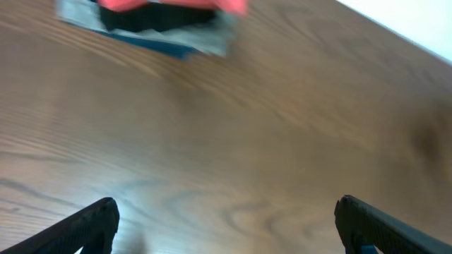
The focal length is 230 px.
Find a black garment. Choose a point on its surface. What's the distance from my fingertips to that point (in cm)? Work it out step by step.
Where the fingertips would meet: at (225, 209), depth: about 9.5 cm
Black garment: at (160, 17), depth: about 36.9 cm
Forward = object depth - fingertip depth = 36.9 - 9.5 = 27.4 cm
Right of the fingertips: about -10.7 cm
Down from the fingertips: about -21.3 cm
Straight-line distance = sqrt(forward^2 + right^2 + down^2) = sqrt(27.4^2 + (-10.7)^2 + (-21.3)^2) = 36.3 cm
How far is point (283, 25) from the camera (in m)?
0.54
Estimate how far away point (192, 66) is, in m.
0.46
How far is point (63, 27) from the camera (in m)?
0.39
